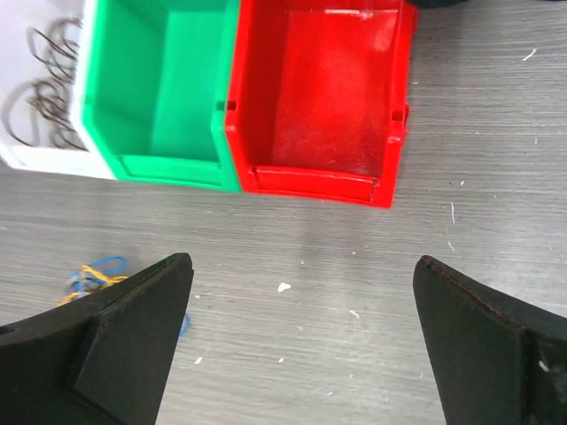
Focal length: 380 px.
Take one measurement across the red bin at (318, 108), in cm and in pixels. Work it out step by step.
Physical size ≈ 12.2 cm
Edges: (230, 84), (408, 105)
Size in the image = √((408 - 230)² + (105 - 84)²) = 179 px
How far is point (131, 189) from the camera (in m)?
0.372
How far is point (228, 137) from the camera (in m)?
0.271
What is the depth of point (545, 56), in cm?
29.4
